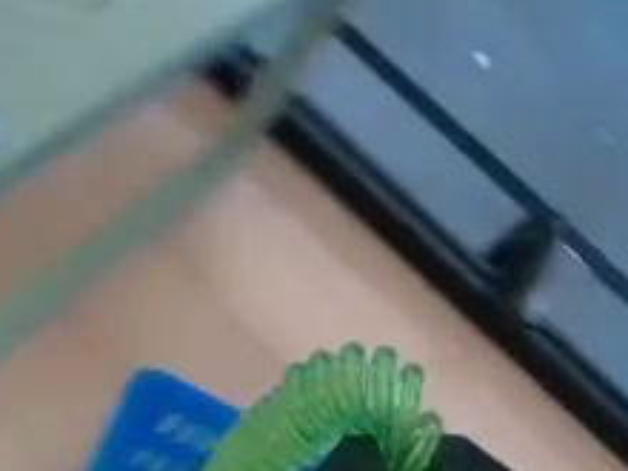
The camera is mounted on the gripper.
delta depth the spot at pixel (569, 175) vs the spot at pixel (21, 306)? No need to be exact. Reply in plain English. The spot at pixel (569, 175) is farther by 176 cm.
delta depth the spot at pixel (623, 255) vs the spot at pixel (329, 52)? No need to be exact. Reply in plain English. The spot at pixel (623, 255) is farther by 156 cm.
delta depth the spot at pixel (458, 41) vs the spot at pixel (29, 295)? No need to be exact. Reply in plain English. The spot at pixel (458, 41) is farther by 181 cm.
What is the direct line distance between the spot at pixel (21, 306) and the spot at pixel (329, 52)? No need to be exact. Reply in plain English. Estimated: 22 cm.
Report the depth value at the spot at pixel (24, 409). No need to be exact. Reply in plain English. The depth is 33 cm.
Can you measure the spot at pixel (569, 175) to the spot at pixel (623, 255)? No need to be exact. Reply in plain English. approx 22 cm
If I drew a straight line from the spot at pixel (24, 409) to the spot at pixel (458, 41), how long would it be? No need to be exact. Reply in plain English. Estimated: 195 cm.
